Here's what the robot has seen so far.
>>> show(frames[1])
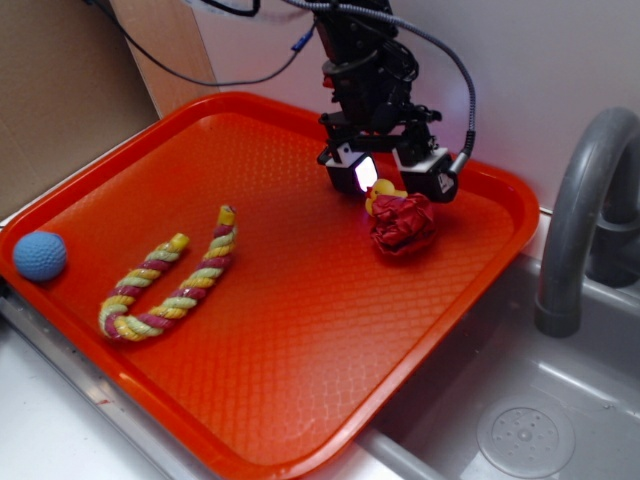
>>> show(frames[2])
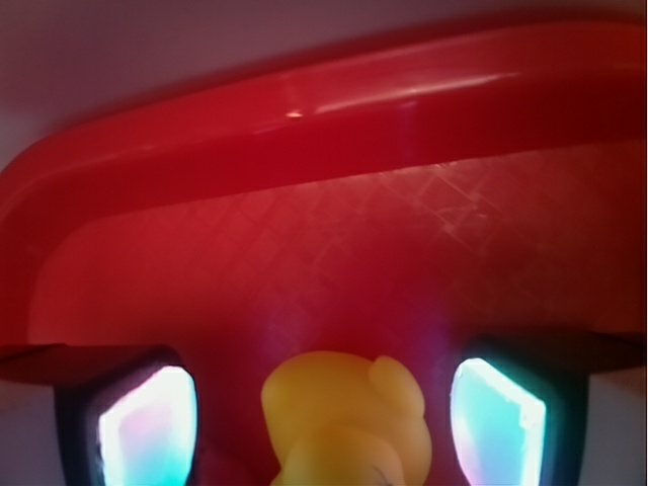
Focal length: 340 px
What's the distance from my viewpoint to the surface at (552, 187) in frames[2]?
7.1cm
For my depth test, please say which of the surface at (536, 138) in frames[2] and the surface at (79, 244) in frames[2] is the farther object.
the surface at (79, 244) in frames[2]
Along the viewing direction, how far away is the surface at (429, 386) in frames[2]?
7.6cm
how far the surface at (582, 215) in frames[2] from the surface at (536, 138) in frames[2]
2.0cm
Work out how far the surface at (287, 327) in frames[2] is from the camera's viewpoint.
8.5cm
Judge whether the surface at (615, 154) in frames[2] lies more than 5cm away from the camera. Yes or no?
yes
